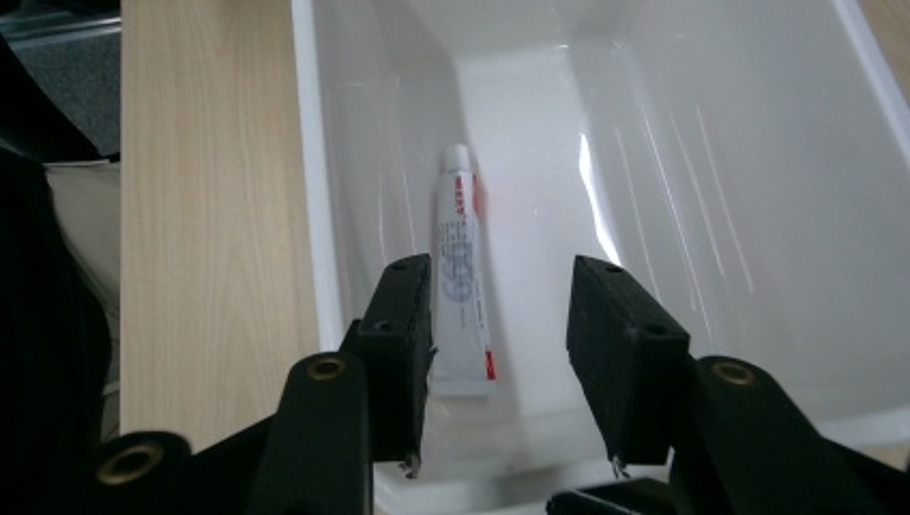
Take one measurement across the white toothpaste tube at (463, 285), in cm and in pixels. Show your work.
True size ≈ 13.8 cm
Opposite edges: (463, 146), (463, 395)
Size in the image = 395 − 146 = 249 px
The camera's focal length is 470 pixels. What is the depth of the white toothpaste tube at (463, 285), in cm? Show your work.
Distance = focal length × true size ÷ size in the image = 470 × 13.8 ÷ 249 = 26.0 cm
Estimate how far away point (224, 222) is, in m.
0.285
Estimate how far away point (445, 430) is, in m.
0.244
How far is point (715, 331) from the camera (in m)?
0.245
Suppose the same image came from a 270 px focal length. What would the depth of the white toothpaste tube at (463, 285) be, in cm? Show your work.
Distance = focal length × true size ÷ size in the image = 270 × 13.8 ÷ 249 = 15.0 cm
